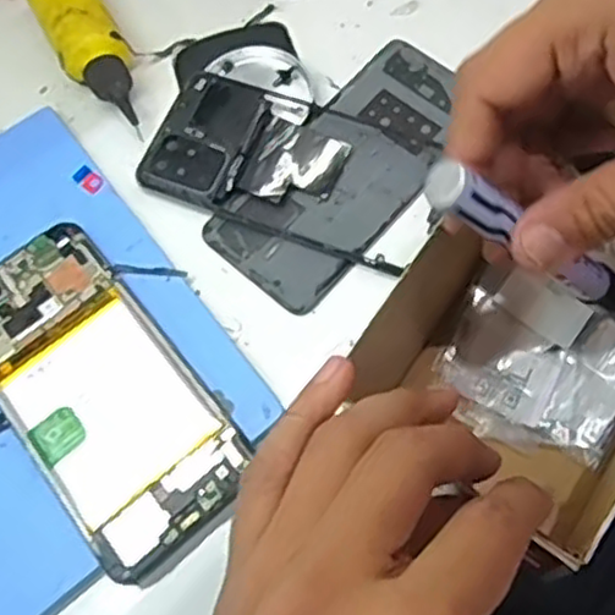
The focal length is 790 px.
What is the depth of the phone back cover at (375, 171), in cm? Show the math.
Edge pixels: (246, 277), (452, 74)
Real span ≈ 14.9 cm
Apparent span = sqrt((452 - 246)^2 + (277 - 74)^2) = 289 px
Depth = focal length * real span / apparent span = 790 * 14.9 / 289 = 40.7 cm
